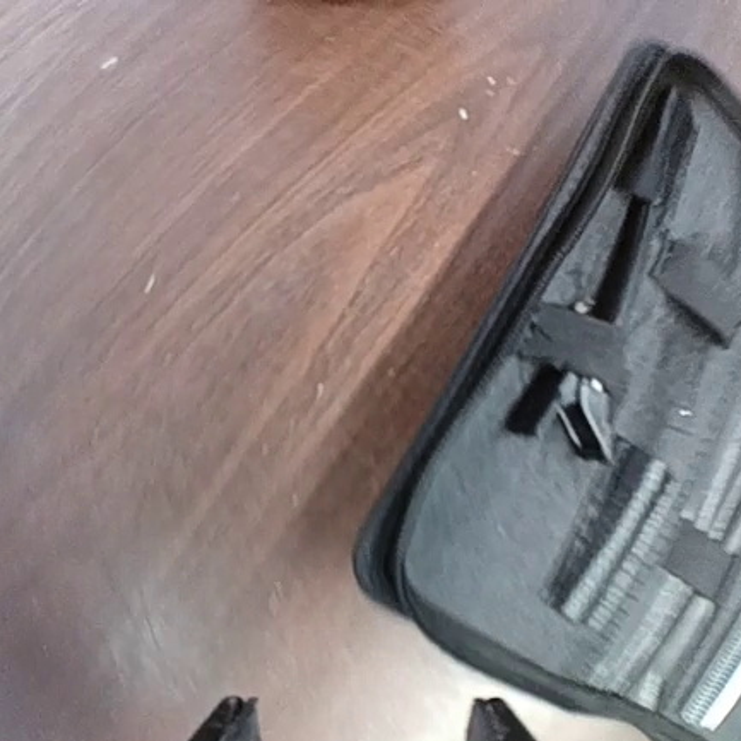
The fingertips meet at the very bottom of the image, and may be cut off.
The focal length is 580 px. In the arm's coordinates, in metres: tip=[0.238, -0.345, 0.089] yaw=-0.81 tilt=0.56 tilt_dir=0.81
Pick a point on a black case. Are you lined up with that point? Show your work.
Black case: pixel (678, 192)
Spot straight below the gripper: (369, 630)
Gap right in the image ≈ 0.105 m
Gap up in the image ≈ 0.142 m
Image right, in the arm's axes = (cos(yaw), sin(yaw)) = (cos(-0.81), sin(-0.81)) = (0.689, -0.724)
Image up, in the arm's axes = (-sin(yaw), cos(yaw)) = (0.724, 0.689)
Move = gap right · image right + gap up · image up = 0.105 · (0.689, -0.724) + 0.142 · (0.724, 0.689) = (0.175, 0.022) m
Target = tip + move = (0.238, -0.345) + (0.175, 0.022) = (0.413, -0.323) m
Distance to move = √(0.175² + 0.022²) = 0.176 m
Lined up (within 0.02 m)? 0.176 ≥ 0.02, so no
